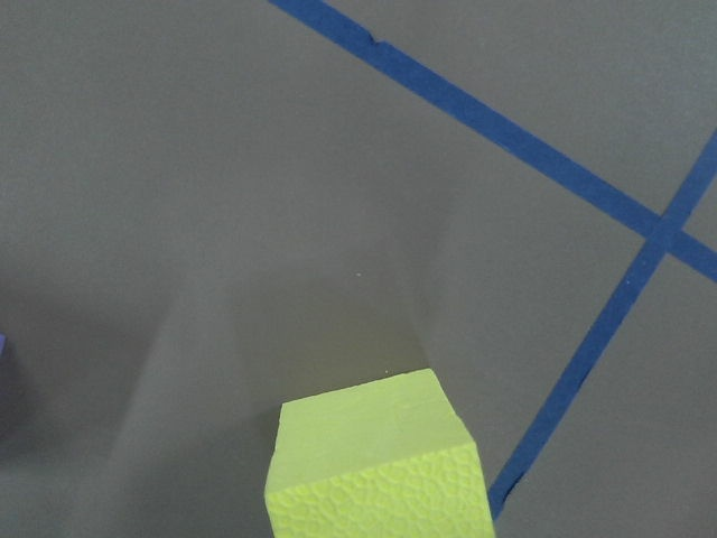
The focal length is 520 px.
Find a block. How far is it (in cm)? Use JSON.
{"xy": [374, 460], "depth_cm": 14.1}
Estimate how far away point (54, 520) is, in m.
0.20
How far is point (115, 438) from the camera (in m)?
0.20
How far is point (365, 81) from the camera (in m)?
0.19
